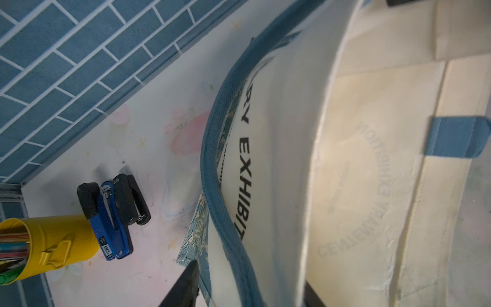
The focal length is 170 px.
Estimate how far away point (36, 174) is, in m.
0.433
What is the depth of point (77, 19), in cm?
29.7
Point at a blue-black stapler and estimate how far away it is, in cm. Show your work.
Pixel: (113, 204)
Endpoints: (103, 182), (132, 246)
Apparent size = sqrt((132 - 103)^2 + (246 - 182)^2) = 70 px
True size ≈ 14.7 cm
Depth = focal length * true size / apparent size = 170 * 14.7 / 70 = 35.7 cm
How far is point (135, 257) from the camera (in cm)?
34.9
